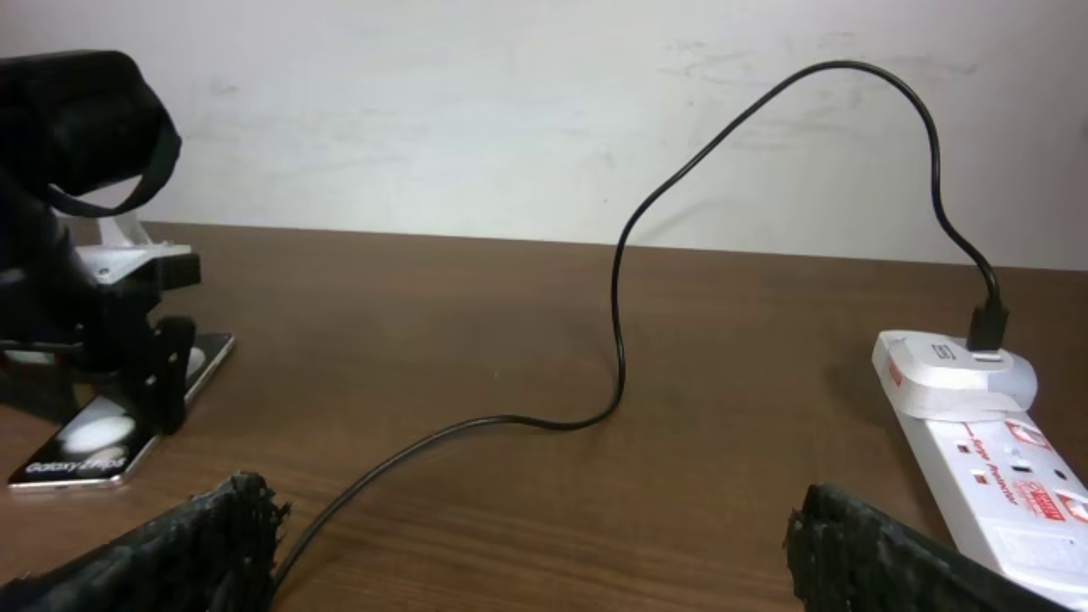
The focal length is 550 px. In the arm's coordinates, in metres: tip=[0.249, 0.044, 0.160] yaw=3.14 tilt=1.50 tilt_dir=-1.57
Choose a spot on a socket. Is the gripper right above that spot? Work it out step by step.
Socket: at (985, 444)
Going straight down, the gripper lands: below the image
Offset right in the image ≈ 0.236 m
Offset up in the image ≈ 0.161 m
Image right, in the arm's axes = (cos(yaw), sin(yaw)) = (cos(3.14), sin(3.14)) = (-1.000, 0.002)
Image up, in the arm's axes = (-sin(yaw), cos(yaw)) = (-0.002, -1.000)
Move = offset right · image right + offset up · image up = 0.236 · (-1.000, 0.002) + 0.161 · (-0.002, -1.000) = (-0.236, -0.161) m
New position = tip + move = (0.249, 0.044) + (-0.236, -0.161) = (0.013, -0.117) m
Distance to move = √((-0.236)² + (-0.161)²) = 0.286 m
Lined up (within 0.02 m)? 0.286 ≥ 0.02, so no
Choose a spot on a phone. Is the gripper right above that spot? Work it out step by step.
Phone: at (102, 432)
Going straight down, the gripper lands: below the image
Offset right in the image ≈ -0.305 m
Offset up in the image ≈ 0.215 m
Image right, in the arm's axes = (cos(yaw), sin(yaw)) = (cos(3.14), sin(3.14)) = (-1.000, 0.002)
Image up, in the arm's axes = (-sin(yaw), cos(yaw)) = (-0.002, -1.000)
Move = offset right · image right + offset up · image up = -0.305 · (-1.000, 0.002) + 0.215 · (-0.002, -1.000) = (0.305, -0.216) m
New position = tip + move = (0.249, 0.044) + (0.305, -0.216) = (0.554, -0.172) m
Distance to move = √(0.305² + (-0.216)²) = 0.374 m
Lined up (within 0.02 m)? 0.374 ≥ 0.02, so no
